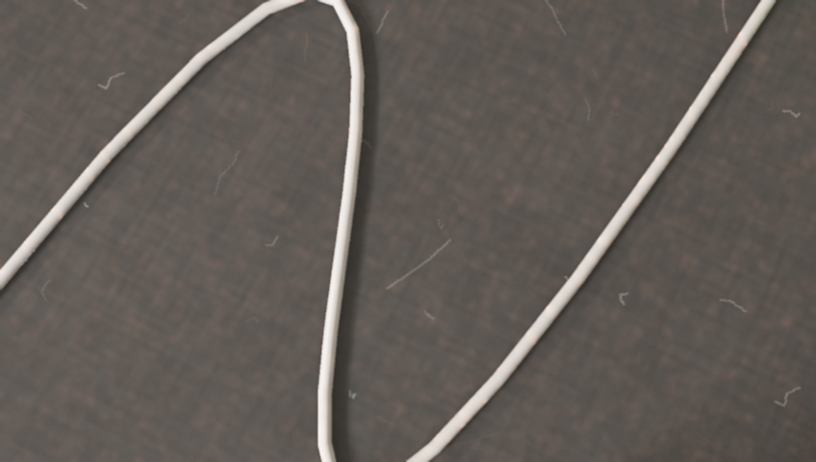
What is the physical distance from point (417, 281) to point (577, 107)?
0.285ft

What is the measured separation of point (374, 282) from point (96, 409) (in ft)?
0.327

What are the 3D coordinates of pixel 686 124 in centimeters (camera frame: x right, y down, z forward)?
(9.7, -3.7, 46.9)

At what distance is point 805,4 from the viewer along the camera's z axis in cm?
49.2

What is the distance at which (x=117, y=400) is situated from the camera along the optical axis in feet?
1.430

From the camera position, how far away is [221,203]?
1.511ft

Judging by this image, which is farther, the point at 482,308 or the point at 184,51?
the point at 184,51

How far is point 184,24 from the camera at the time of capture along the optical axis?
1.590ft

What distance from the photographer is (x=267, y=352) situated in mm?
442

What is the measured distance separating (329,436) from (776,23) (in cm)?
22.1

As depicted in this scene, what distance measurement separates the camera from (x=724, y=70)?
47.7 cm

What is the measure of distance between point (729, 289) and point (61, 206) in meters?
0.228

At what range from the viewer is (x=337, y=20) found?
486 millimetres

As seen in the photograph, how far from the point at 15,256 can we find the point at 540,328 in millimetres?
176

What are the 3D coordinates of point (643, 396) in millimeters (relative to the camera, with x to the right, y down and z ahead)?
(77, 54, 439)

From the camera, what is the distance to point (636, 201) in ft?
1.505

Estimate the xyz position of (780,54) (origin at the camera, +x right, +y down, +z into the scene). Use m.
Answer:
(0.135, -0.064, 0.484)

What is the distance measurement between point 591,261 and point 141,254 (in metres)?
0.152

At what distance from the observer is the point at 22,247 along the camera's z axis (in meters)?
0.449
